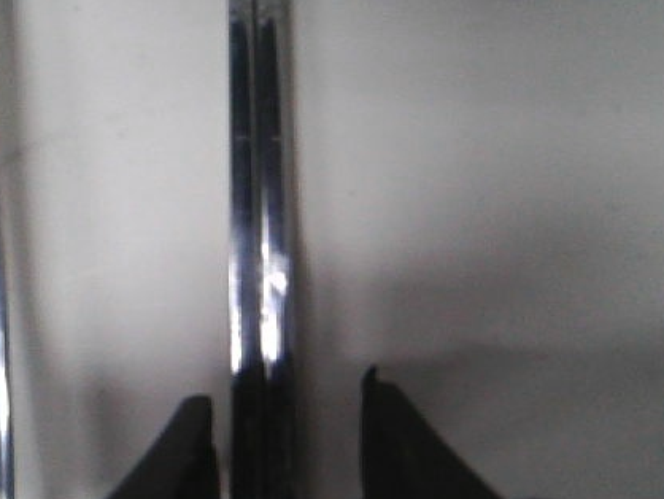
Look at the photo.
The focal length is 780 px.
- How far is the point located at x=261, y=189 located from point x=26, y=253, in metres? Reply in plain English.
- Straight line: 0.041 meters.
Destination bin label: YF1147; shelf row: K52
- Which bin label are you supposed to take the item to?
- Bin YF1147
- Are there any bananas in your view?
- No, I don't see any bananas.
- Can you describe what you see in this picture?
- I see a blurry close-up of shiny metallic strips running up a pale grey surface, with two dark gripper fingers at the bottom edge.
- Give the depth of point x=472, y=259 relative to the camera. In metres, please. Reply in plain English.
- It's roughly 0.127 meters from the lens.
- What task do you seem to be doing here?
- Perhaps reaching toward a shiny metal strip, though it's unclear
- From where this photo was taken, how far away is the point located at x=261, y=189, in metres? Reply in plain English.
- It's 0.124 meters away.
